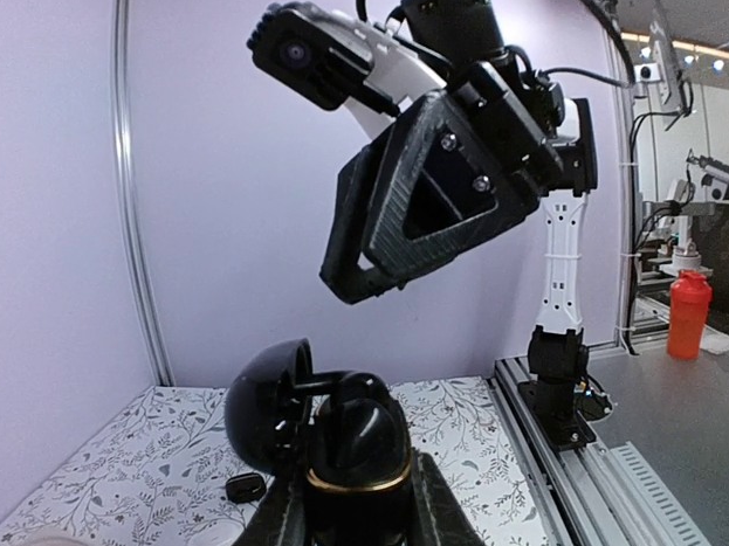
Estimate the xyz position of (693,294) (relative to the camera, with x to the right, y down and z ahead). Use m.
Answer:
(0.629, 0.042, 0.585)

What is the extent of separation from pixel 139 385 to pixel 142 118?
0.574m

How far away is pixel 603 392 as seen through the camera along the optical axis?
0.565 m

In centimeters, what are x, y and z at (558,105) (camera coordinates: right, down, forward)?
(15.0, -12.8, 26.5)

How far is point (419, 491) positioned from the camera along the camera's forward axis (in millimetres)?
71

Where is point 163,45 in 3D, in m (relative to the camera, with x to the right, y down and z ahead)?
(-0.426, -0.484, 0.678)

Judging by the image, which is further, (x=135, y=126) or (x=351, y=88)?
(x=135, y=126)

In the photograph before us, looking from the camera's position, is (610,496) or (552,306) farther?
(552,306)

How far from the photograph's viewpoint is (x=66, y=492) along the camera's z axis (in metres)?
0.412

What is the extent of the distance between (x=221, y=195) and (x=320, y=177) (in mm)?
200

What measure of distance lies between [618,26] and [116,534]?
1196mm

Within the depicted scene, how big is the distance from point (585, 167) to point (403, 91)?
38.3cm

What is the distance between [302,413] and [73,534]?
530 millimetres

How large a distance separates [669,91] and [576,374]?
53.9 centimetres

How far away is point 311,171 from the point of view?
2.342ft

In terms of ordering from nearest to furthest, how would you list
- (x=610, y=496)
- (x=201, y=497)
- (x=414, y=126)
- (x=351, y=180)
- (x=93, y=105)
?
1. (x=414, y=126)
2. (x=351, y=180)
3. (x=610, y=496)
4. (x=201, y=497)
5. (x=93, y=105)

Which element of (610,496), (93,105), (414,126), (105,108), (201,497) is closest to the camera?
(414,126)

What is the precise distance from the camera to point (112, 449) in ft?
1.764

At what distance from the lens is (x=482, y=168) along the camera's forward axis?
0.150 metres

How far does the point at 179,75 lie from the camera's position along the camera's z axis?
27.19 inches

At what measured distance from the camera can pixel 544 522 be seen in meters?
0.353

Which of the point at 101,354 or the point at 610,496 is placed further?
the point at 101,354

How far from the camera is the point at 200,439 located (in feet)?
1.917
